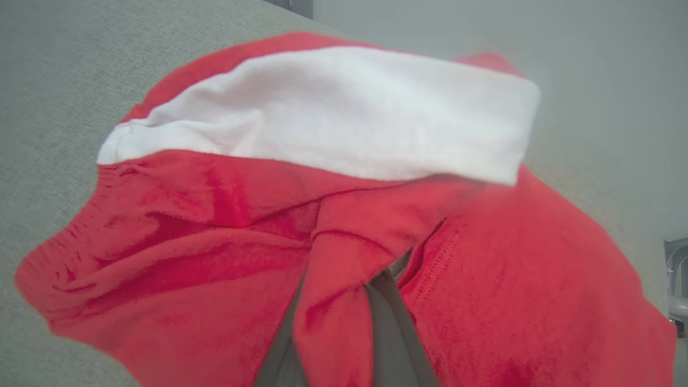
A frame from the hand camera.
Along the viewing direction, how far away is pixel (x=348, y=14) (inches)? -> roughly 17.7 in
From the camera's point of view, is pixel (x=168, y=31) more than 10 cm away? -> yes
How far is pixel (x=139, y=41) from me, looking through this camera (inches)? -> roughly 8.5 in
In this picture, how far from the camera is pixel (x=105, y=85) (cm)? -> roughly 19.4 cm
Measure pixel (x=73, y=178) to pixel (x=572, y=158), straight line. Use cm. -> roughly 36.4 cm
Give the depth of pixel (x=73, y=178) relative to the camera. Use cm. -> roughly 16.3 cm
